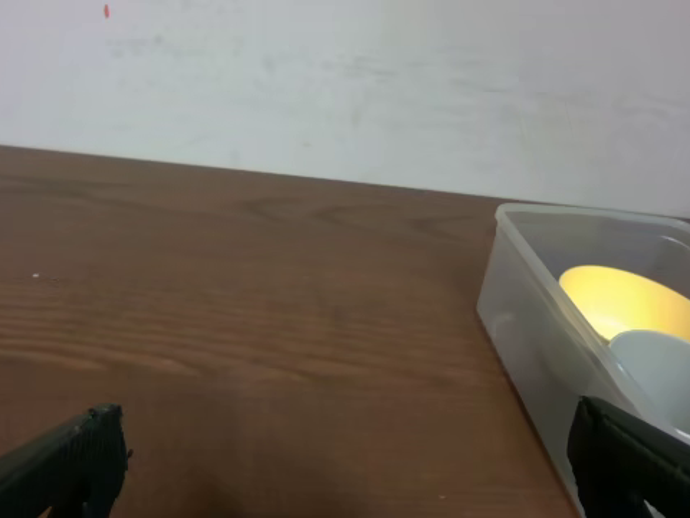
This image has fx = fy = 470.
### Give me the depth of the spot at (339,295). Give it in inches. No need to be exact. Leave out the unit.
16

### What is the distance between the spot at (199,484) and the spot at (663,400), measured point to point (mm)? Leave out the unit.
267

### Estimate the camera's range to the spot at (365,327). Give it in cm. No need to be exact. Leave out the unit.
38

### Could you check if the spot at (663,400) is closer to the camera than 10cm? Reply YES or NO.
NO

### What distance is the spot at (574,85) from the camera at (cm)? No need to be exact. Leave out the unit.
56

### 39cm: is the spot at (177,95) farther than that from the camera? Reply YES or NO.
YES

